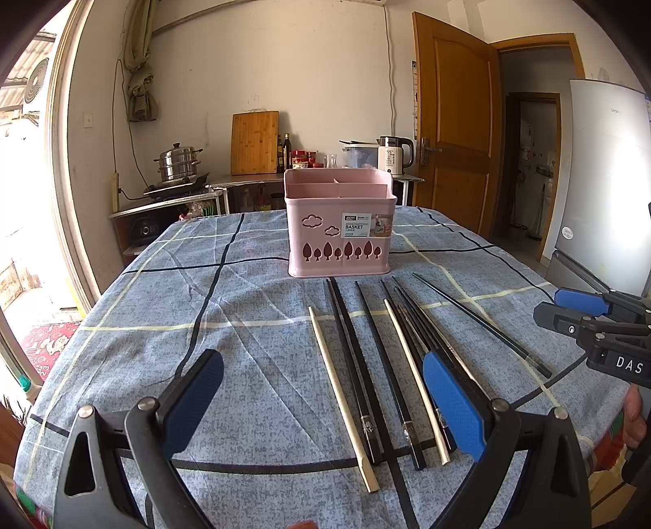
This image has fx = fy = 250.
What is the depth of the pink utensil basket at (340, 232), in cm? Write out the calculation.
Actual span ≈ 13.8 cm
Edges: (288, 224), (392, 220)
Span in pixels = √((392 - 288)² + (224 - 220)²) = 104 px
Distance from the camera = focal length × actual span / span in pixels = 250 × 13.8 / 104 = 33.2 cm
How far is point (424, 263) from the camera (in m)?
0.371
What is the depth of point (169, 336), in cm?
22.8
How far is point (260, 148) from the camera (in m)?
1.412
